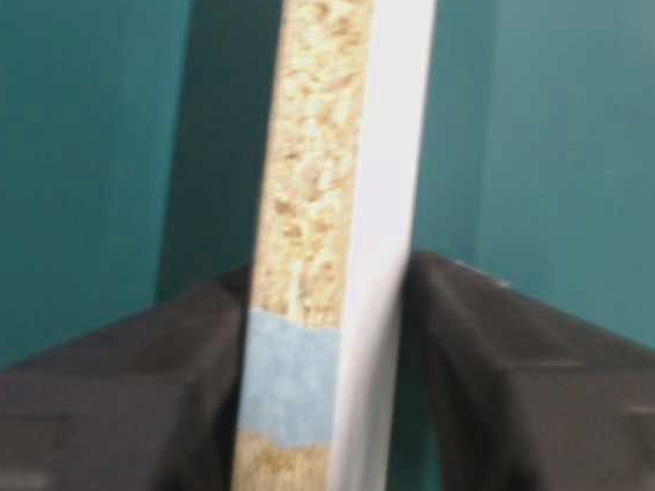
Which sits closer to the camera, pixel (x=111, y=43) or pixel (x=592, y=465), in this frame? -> pixel (x=592, y=465)
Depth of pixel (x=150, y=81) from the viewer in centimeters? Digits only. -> 19.2
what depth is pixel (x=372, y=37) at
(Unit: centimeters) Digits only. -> 11.9
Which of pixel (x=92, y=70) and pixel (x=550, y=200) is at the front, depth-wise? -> pixel (x=550, y=200)
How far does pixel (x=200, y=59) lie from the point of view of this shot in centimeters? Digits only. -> 18.8
